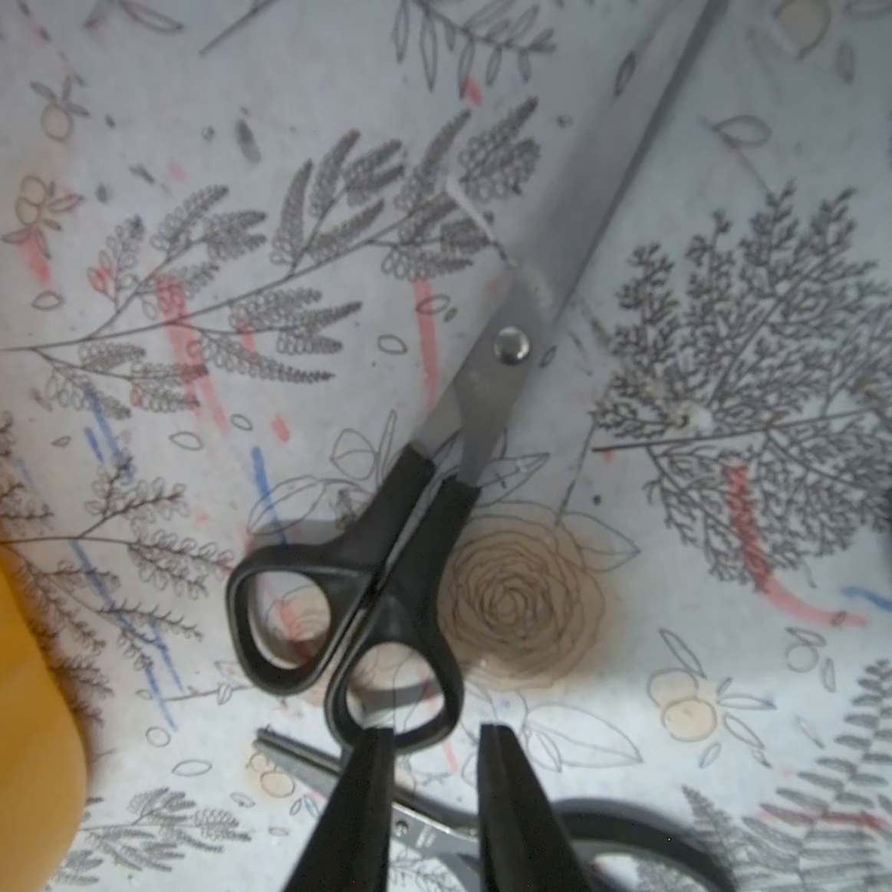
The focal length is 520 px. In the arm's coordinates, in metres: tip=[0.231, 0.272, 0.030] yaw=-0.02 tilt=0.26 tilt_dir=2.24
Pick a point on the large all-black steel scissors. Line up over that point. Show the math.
Large all-black steel scissors: pixel (607, 829)
Going straight down, the gripper lands at: (450, 693)
Gap right in the picture ≈ 0.036 m
Gap up in the picture ≈ -0.030 m
Picture right, in the arm's axes = (cos(yaw), sin(yaw)) = (cos(-0.02), sin(-0.02)) = (1.000, -0.020)
Picture up, in the arm's axes = (-sin(yaw), cos(yaw)) = (0.020, 1.000)
Move = gap right * picture right + gap up * picture up = 0.036 * (1.000, -0.020) + (-0.030) * (0.020, 1.000) = (0.035, -0.031) m
New position = tip + move = (0.231, 0.272) + (0.035, -0.031) = (0.266, 0.241) m
Distance to move = sqrt(0.035^2 + (-0.031)^2) = 0.047 m
Lined up already (within 0.02 m)? 0.047 >= 0.02, so no
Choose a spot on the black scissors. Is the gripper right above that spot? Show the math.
Black scissors: pixel (377, 577)
Going straight down, the gripper lands at: (450, 693)
Gap right in the picture ≈ -0.014 m
Gap up in the picture ≈ 0.024 m
Picture right, in the arm's axes = (cos(yaw), sin(yaw)) = (cos(-0.02), sin(-0.02)) = (1.000, -0.020)
Picture up, in the arm's axes = (-sin(yaw), cos(yaw)) = (0.020, 1.000)
Move = gap right * picture right + gap up * picture up = -0.014 * (1.000, -0.020) + 0.024 * (0.020, 1.000) = (-0.014, 0.024) m
New position = tip + move = (0.231, 0.272) + (-0.014, 0.024) = (0.217, 0.296) m
Distance to move = sqrt((-0.014)^2 + 0.024^2) = 0.028 m
Lined up (within 0.02 m)? 0.028 >= 0.02, so no
